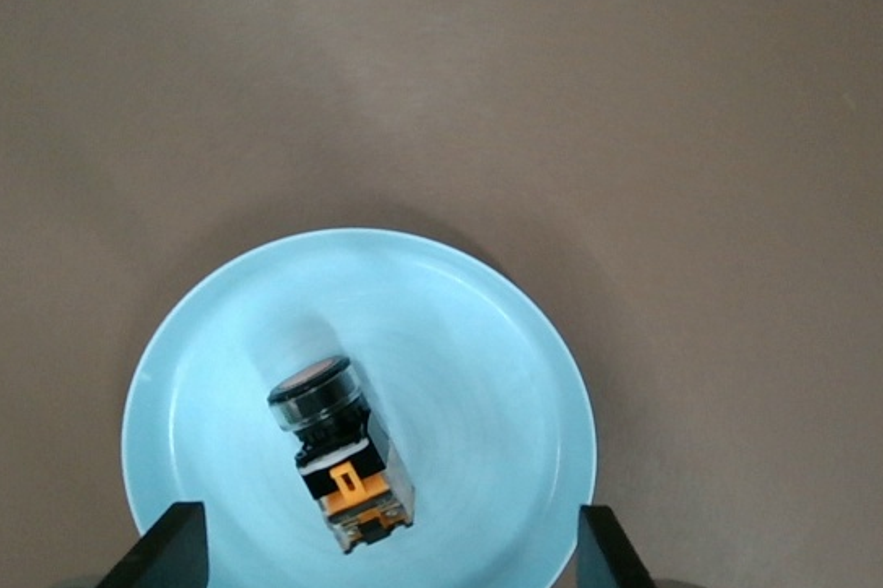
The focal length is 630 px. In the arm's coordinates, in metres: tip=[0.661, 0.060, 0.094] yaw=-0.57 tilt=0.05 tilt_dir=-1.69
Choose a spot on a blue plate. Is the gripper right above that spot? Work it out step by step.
Blue plate: pixel (475, 387)
Where the gripper would land: (401, 420)
Offset right in the picture ≈ 0.030 m
Offset up in the picture ≈ 0.014 m
Picture right, in the arm's axes = (cos(yaw), sin(yaw)) = (cos(-0.57), sin(-0.57)) = (0.842, -0.540)
Picture up, in the arm's axes = (-sin(yaw), cos(yaw)) = (0.540, 0.842)
Move = offset right * picture right + offset up * picture up = 0.030 * (0.842, -0.540) + 0.014 * (0.540, 0.842) = (0.033, -0.004) m
New position = tip + move = (0.661, 0.060) + (0.033, -0.004) = (0.694, 0.056) m
Distance to move = sqrt(0.033^2 + (-0.004)^2) = 0.033 m
Lined up (within 0.02 m)? 0.033 >= 0.02, so no
